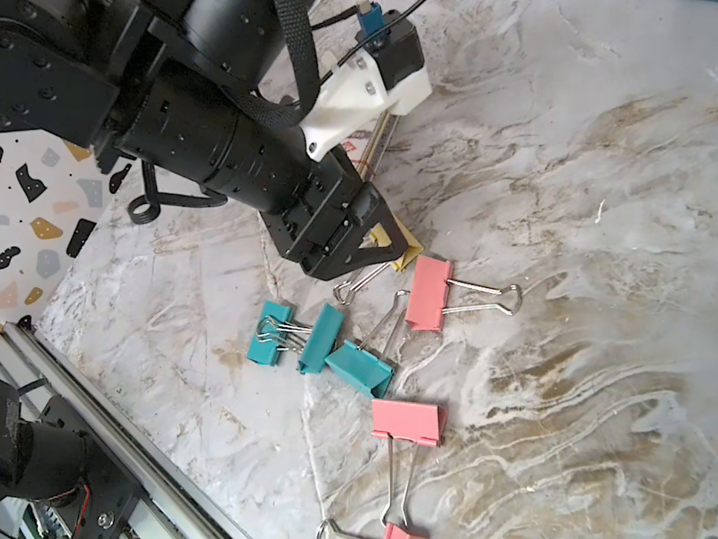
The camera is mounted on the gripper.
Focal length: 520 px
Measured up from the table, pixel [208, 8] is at 23.2 cm.
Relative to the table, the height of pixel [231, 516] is 0.0 cm.
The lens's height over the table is 32.9 cm.
